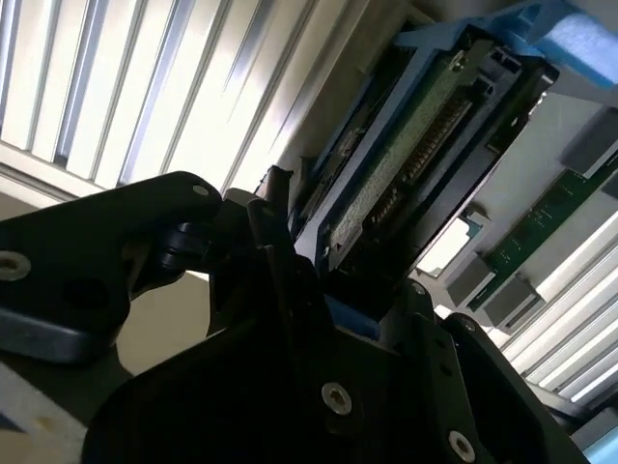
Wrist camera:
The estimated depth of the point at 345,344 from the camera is 82 mm.
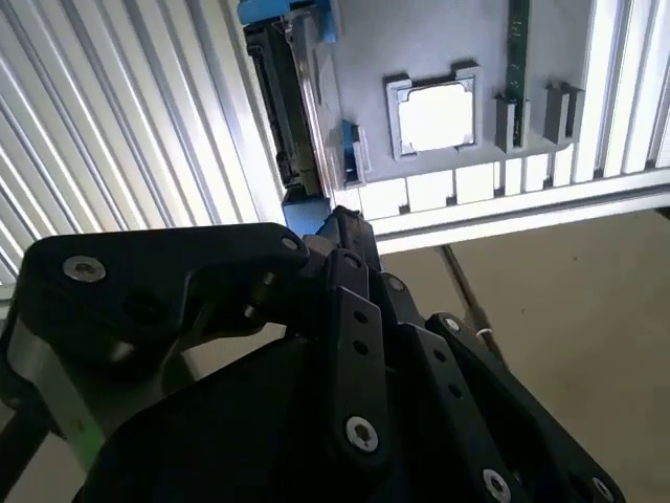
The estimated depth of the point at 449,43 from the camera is 274 mm.
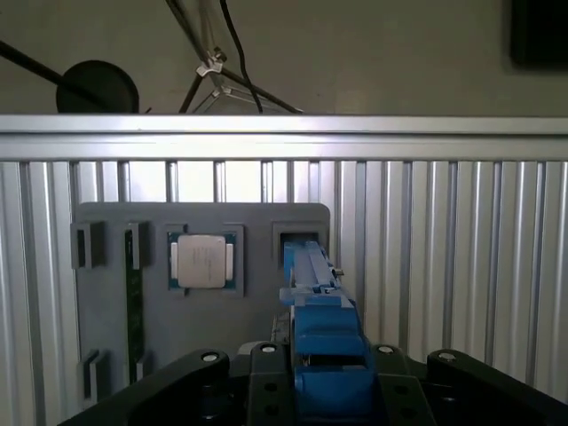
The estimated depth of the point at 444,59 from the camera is 1089 mm.
